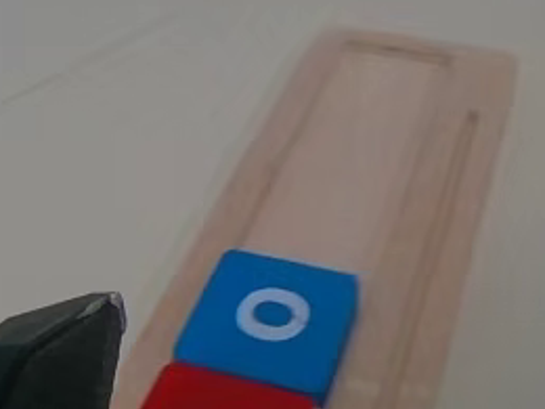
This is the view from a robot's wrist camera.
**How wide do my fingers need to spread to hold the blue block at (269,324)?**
29 millimetres

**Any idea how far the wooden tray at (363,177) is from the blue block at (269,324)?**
62 millimetres

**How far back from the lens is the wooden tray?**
203 millimetres

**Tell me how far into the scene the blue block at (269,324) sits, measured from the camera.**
154 millimetres

